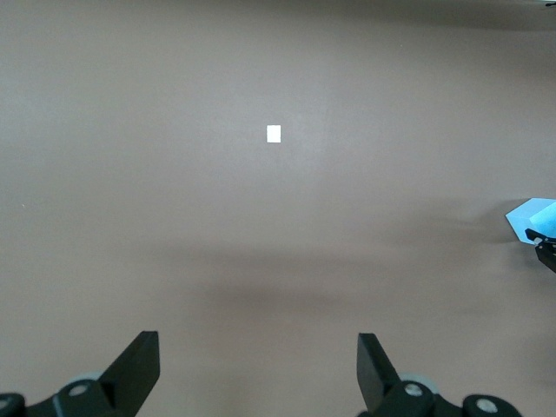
Along the viewing direction, how far away is point [449, 45]? Answer in centimeters. Number only. Answer: 59.1
How far away from the viewer does the blue block sit? Answer in centimeters. Number only. Answer: 55.4
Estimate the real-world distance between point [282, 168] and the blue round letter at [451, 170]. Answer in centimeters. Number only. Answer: not in this picture
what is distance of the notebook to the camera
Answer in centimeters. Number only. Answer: notebook not found
